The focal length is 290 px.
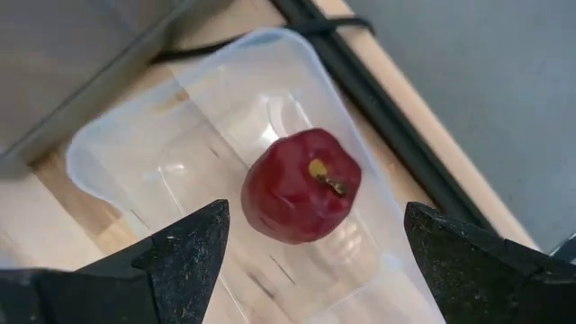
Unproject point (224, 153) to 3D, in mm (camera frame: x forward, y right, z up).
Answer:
(228, -53, 8)

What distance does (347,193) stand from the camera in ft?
0.503

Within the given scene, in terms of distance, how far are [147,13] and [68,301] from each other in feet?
0.630

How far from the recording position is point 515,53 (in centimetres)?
80.6

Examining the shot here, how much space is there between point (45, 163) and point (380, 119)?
0.262 metres

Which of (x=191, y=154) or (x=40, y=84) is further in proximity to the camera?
(x=191, y=154)

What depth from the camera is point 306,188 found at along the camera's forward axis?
15.0 centimetres

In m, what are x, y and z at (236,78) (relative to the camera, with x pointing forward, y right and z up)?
(0.228, -0.044, 0.067)

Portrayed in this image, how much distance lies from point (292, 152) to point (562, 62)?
1028 mm

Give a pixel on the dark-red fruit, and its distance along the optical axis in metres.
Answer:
[301, 188], 0.150 metres

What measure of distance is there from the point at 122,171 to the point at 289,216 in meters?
0.153

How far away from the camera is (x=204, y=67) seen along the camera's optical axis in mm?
227

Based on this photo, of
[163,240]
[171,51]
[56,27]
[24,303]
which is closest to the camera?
[24,303]

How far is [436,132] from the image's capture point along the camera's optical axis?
0.226m

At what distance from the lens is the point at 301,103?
228 millimetres

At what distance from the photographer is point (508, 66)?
80.6 cm

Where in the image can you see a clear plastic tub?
(180,143)

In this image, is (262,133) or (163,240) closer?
(163,240)

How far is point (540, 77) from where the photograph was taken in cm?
80.6
